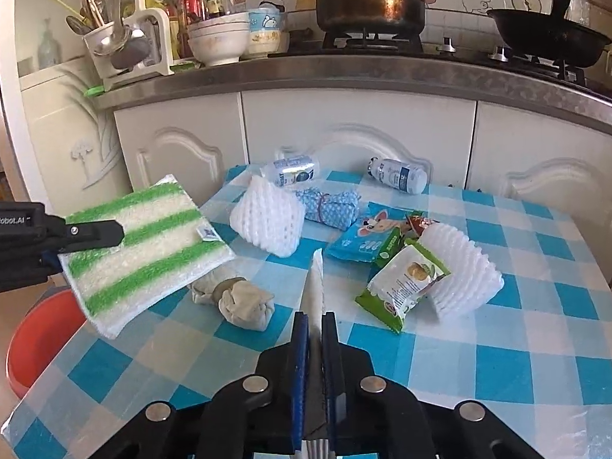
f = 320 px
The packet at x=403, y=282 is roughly 4.2 cm across.
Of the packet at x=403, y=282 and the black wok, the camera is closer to the packet.
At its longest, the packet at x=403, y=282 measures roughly 7.6 cm.
